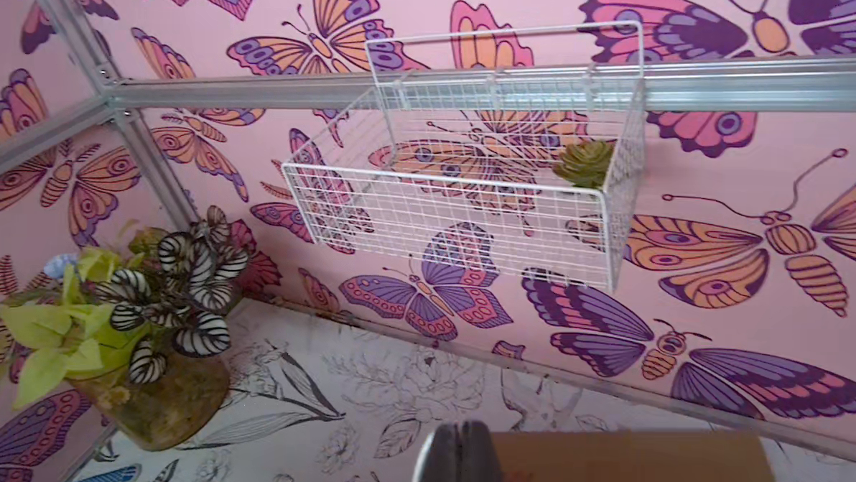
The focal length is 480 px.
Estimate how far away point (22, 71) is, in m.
0.667
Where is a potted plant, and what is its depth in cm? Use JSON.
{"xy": [123, 327], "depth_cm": 54.7}
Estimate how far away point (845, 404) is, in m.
0.514
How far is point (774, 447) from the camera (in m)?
0.529
